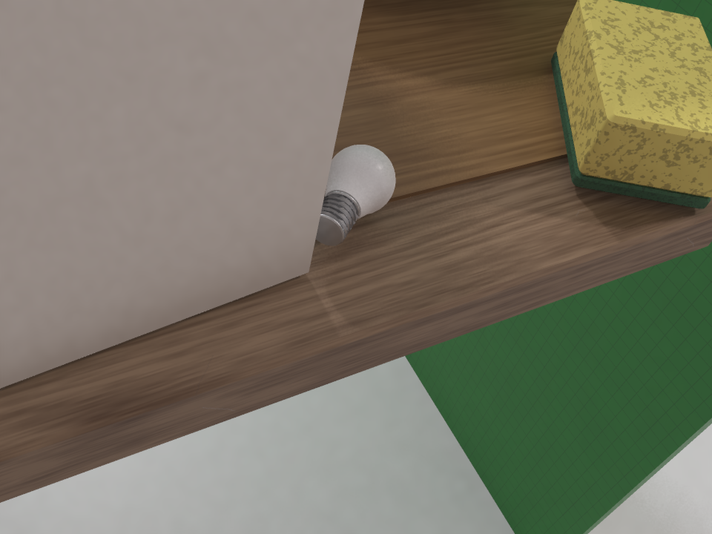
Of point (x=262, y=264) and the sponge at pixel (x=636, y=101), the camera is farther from the sponge at pixel (x=636, y=101).
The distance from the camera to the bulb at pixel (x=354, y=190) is 258 millimetres.
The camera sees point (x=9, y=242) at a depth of 174 millimetres.
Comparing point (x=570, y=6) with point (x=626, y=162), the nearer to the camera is point (x=626, y=162).
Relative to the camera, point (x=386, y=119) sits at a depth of 318 millimetres.
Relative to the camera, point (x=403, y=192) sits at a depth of 291 millimetres.
